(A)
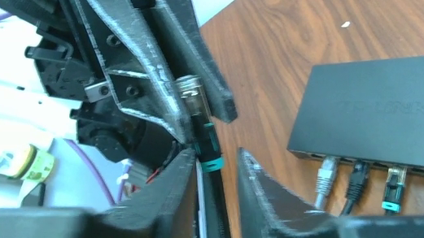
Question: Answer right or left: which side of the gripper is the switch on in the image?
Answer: Right.

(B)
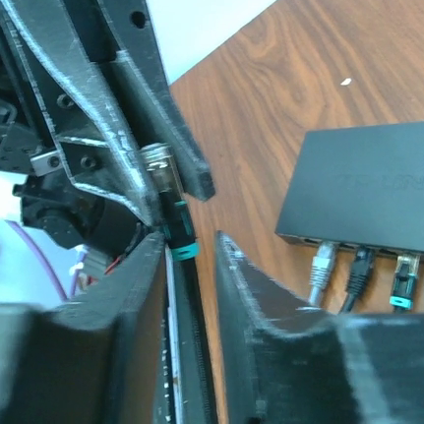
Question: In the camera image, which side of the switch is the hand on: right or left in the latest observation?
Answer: Left.

